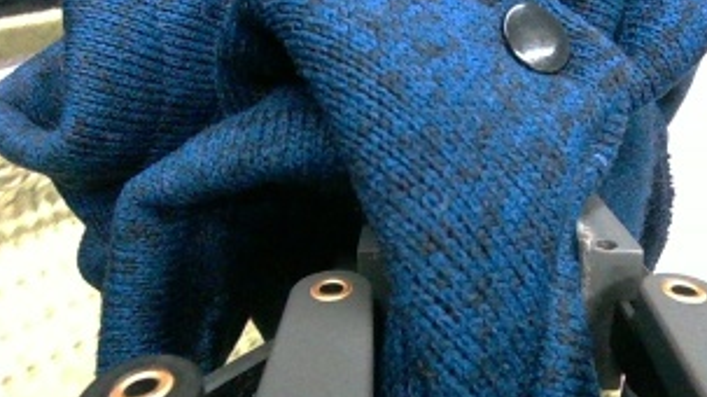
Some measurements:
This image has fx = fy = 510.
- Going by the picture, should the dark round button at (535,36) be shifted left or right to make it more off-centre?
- Right
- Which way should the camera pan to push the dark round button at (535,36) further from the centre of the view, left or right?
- Left
